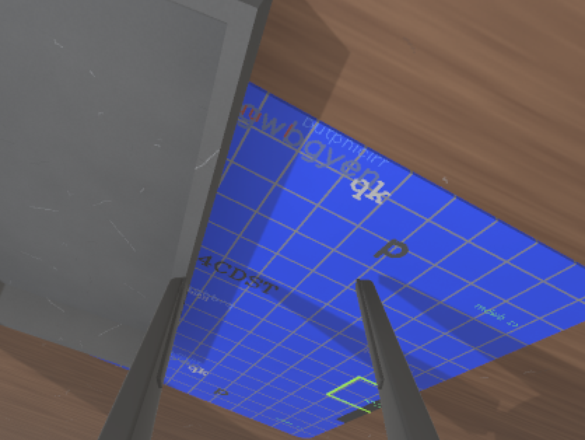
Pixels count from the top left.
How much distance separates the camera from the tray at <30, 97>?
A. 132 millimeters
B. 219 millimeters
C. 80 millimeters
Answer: A.
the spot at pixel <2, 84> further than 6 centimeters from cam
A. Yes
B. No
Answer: A.
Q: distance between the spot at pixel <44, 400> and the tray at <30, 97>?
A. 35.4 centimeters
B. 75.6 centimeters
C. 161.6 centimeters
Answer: A.
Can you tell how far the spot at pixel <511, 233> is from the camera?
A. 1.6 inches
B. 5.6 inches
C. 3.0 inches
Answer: B.
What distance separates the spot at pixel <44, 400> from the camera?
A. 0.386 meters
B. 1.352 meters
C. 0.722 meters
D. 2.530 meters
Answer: A.
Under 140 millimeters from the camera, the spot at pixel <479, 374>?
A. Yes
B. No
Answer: B.
